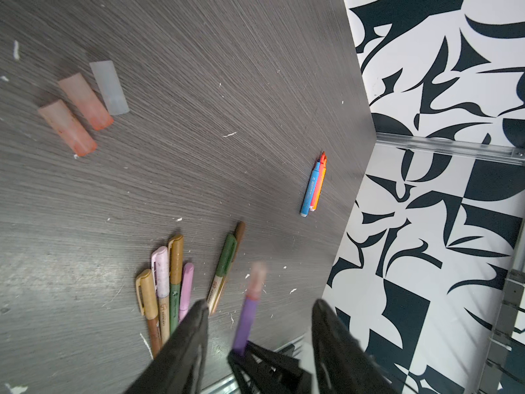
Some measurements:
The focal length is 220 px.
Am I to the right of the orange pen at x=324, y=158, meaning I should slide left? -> No
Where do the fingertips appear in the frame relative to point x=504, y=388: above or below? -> In the frame, the fingertips are above point x=504, y=388.
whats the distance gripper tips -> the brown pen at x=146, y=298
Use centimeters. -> It measures 19.7 cm.
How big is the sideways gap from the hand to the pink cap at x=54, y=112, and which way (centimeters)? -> Probably 13.7 cm to the left.
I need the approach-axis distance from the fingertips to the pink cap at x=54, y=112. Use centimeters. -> 9.3 cm or so.
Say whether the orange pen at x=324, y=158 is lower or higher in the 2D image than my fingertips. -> The orange pen at x=324, y=158 is higher in the 2D image.
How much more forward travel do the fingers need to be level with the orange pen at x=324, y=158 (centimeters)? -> Approximately 41.0 cm.
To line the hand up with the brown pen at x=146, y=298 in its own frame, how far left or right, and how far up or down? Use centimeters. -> The in-plane displacement from the gripper axis to the brown pen at x=146, y=298 amounts to 12.0 cm to the left and 12.0 cm down.
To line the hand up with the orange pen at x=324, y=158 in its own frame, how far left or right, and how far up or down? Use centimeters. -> Go 15.2 cm to the right and 7.7 cm down.
